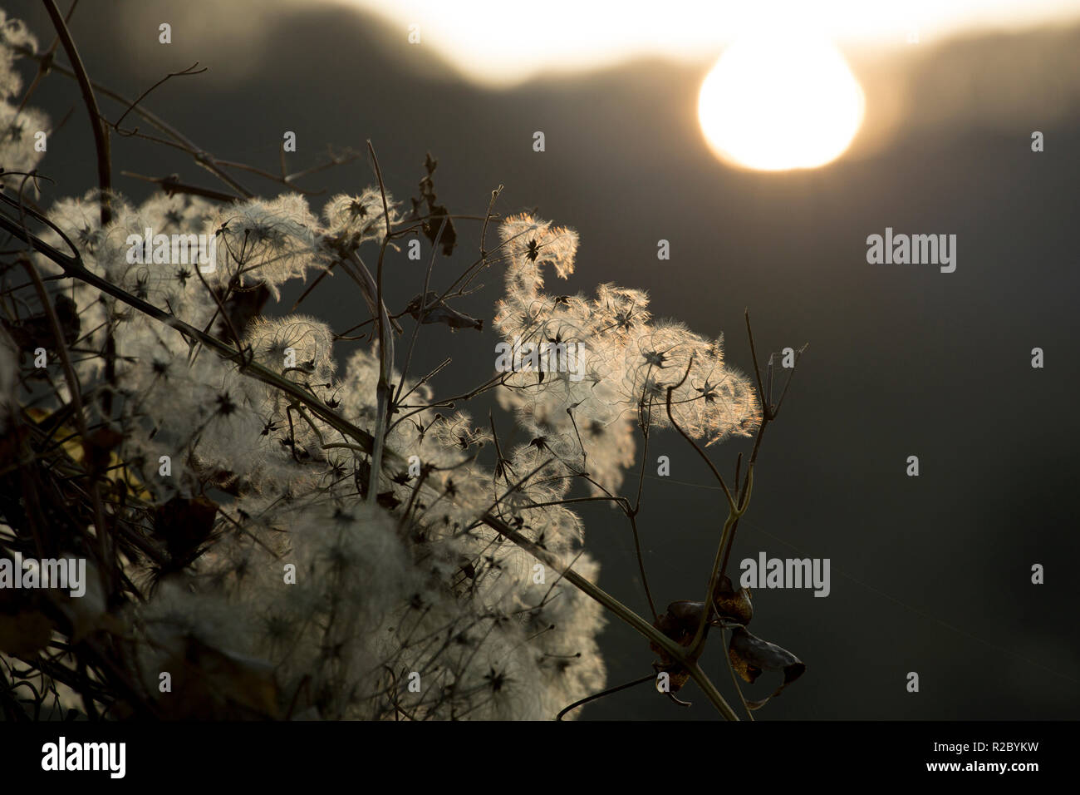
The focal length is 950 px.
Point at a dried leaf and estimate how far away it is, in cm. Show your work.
Position in the image: (760, 661)
Endpoints: (731, 641), (794, 680)
Size in pixels = sqrt((794 - 731)**2 + (680 - 641)**2) = 74 px
True size ~ 3.6 cm
Distance from the camera = focal length * true size / size in pixels = 950 * 3.6 / 74 = 46.2 cm
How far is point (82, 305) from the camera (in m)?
0.51
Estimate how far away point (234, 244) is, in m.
0.48
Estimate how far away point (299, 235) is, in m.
0.48
